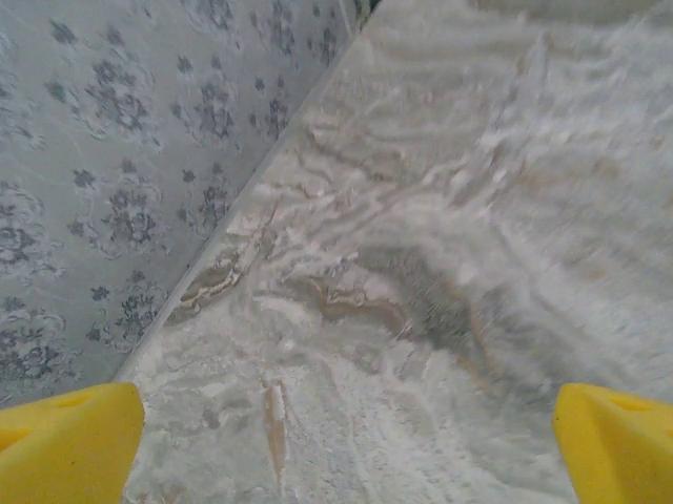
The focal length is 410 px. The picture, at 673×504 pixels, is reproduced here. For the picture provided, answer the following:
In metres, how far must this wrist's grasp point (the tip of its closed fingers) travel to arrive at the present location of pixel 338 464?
0.136

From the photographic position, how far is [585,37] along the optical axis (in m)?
0.312

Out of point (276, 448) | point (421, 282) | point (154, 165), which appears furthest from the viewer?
point (154, 165)

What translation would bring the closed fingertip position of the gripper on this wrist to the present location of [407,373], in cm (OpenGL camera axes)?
(3.4, -3.0, -12.9)

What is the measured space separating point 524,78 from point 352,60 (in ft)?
0.507

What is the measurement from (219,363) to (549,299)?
0.648 feet

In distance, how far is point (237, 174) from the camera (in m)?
0.386

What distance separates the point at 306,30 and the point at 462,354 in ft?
1.175

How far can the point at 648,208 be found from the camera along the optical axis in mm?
229

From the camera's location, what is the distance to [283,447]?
221 millimetres

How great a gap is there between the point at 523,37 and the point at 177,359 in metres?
0.360

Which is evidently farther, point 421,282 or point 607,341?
point 421,282

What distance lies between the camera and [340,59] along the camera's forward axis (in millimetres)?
390

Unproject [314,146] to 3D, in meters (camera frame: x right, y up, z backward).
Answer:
(-0.022, 0.087, -0.337)

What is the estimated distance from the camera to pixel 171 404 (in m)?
0.254

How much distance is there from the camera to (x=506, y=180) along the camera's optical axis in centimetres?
26.7

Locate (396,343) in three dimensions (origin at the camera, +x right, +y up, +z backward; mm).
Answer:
(31, -51, -232)

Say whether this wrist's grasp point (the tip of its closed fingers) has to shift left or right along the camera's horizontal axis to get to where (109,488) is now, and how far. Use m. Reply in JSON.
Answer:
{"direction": "left", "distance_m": 0.048}

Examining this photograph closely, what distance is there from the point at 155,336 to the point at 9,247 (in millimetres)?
101

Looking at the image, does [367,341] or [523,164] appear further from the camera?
[523,164]

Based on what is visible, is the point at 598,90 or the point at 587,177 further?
the point at 598,90

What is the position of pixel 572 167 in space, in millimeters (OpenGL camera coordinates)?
(145, 54, -257)

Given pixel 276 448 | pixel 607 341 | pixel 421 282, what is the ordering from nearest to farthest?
pixel 607 341
pixel 276 448
pixel 421 282

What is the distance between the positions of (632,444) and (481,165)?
233mm

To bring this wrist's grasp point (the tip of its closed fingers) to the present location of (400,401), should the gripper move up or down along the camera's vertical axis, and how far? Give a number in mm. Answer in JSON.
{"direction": "down", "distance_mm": 43}

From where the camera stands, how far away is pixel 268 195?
324mm

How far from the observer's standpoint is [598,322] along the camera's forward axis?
0.207 m
